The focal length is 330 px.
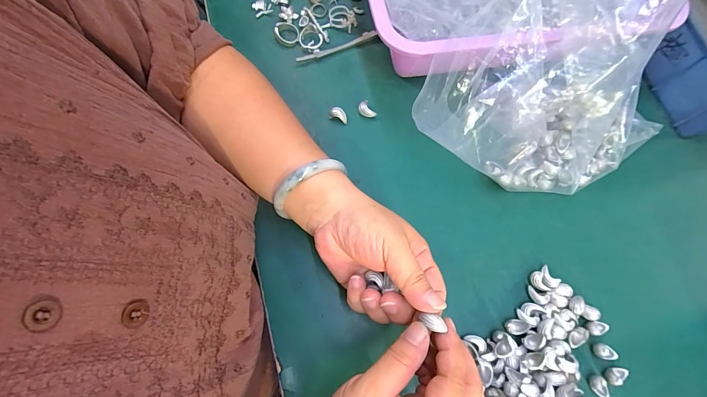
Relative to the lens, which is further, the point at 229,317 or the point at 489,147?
the point at 489,147

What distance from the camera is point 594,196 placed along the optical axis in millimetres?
339

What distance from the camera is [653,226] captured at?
341 millimetres

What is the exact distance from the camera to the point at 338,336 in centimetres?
29.2

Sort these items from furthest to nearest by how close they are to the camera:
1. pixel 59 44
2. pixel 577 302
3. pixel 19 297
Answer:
pixel 577 302 → pixel 59 44 → pixel 19 297

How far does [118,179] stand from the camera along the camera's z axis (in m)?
0.17

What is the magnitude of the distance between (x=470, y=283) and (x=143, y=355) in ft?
0.85

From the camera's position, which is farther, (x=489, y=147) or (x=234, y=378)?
(x=489, y=147)

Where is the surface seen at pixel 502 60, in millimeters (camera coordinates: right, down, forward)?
(128, -119, 285)

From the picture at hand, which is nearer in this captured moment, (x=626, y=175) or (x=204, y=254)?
(x=204, y=254)

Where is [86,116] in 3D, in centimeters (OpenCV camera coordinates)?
(-13.1, -4.0, 16.4)

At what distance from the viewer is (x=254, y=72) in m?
0.29

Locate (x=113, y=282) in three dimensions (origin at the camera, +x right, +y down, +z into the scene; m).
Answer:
(-0.118, 0.042, 0.164)

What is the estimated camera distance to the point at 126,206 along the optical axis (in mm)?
171

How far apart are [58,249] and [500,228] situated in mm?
330

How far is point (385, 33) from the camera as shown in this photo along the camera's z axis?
11.26 inches

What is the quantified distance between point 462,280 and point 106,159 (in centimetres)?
28.5

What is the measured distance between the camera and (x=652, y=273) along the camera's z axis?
327 mm

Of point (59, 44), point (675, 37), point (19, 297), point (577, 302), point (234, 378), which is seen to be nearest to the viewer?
point (19, 297)

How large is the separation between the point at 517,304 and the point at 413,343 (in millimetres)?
145

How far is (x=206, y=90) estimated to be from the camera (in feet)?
0.88

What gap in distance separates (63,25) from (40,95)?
0.147 feet

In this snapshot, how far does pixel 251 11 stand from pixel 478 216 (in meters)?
0.34
